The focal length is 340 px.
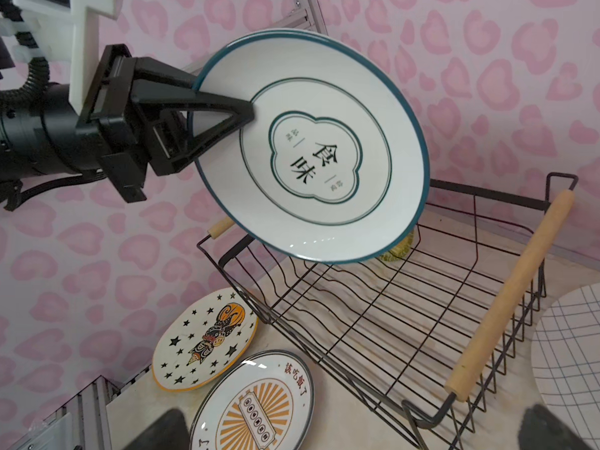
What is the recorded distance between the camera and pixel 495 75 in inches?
18.71

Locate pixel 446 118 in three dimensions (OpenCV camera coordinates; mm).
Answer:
(270, -183, 591)

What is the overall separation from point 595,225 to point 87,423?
91.4cm

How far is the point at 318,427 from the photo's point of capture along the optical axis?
466 millimetres

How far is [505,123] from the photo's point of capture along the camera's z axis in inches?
19.62

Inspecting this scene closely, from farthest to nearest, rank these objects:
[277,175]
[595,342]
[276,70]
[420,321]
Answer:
[420,321] → [595,342] → [277,175] → [276,70]

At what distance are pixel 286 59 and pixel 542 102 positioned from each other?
405mm

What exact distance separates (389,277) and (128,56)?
0.49 meters

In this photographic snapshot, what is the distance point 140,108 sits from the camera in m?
0.25

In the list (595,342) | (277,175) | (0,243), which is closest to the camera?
(277,175)

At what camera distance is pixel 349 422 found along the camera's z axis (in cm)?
45.2

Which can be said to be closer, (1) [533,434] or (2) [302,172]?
(1) [533,434]

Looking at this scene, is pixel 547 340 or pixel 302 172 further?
pixel 547 340

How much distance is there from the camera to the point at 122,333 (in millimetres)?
753

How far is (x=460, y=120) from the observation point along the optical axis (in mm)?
568

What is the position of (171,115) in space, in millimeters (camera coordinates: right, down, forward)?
(-93, -77, 275)

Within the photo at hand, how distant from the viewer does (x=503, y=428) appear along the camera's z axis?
0.36m

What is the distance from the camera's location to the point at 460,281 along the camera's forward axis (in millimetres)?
519

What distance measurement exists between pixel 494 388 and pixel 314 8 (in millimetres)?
729

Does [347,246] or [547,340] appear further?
[547,340]

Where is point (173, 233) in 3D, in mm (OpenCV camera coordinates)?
(-252, 18, 747)

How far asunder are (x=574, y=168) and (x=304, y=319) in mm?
493

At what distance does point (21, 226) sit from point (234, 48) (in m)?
0.57
